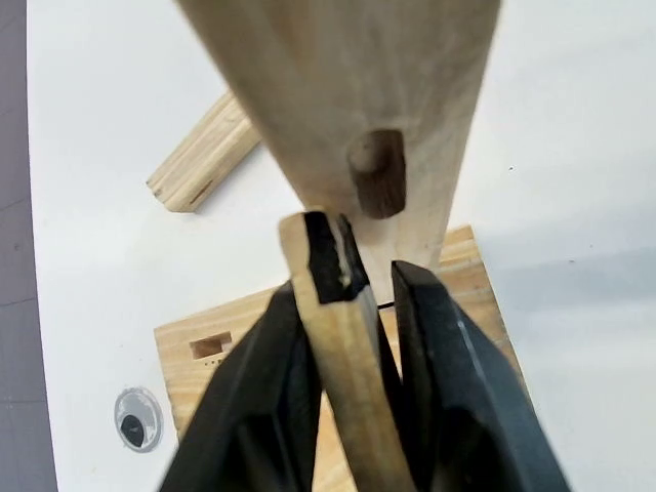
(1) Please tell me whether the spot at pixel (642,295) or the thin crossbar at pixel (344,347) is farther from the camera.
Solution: I think the spot at pixel (642,295).
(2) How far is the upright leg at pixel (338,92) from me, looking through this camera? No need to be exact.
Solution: Its depth is about 53 millimetres.
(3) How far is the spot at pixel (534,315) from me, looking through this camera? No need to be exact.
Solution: Its depth is about 178 millimetres.
